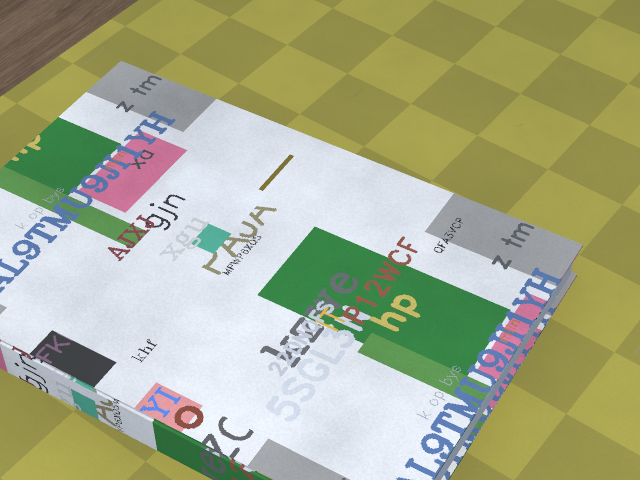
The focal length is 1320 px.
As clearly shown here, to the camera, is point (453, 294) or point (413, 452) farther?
point (453, 294)

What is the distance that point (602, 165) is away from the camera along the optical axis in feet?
1.727

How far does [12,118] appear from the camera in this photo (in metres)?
0.549

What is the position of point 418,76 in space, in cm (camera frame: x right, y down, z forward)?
(4.2, -7.0, 56.6)

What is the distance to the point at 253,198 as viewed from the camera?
49.1cm

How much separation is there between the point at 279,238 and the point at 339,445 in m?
0.093

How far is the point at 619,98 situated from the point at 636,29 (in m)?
0.049

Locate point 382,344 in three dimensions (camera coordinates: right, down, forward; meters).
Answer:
(0.021, 0.035, 0.442)

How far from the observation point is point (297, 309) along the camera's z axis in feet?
1.488

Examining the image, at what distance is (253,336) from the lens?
0.445 metres

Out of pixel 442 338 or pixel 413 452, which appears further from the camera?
pixel 442 338

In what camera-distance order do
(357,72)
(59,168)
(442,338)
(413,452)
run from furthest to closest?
(357,72) → (59,168) → (442,338) → (413,452)

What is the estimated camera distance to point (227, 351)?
0.441 metres

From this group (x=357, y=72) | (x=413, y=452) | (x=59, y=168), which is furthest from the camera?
(x=357, y=72)

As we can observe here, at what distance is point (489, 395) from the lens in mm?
440

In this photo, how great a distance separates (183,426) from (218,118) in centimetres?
14.9

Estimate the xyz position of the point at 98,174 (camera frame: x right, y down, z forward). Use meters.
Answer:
(-0.084, -0.025, 0.501)

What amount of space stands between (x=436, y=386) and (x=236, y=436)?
67mm

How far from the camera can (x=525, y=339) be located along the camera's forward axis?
0.457m

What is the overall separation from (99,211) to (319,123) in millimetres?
107

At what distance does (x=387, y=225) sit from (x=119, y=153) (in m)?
0.109

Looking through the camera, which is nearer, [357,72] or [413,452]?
[413,452]

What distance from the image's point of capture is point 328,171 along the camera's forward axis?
1.643 feet
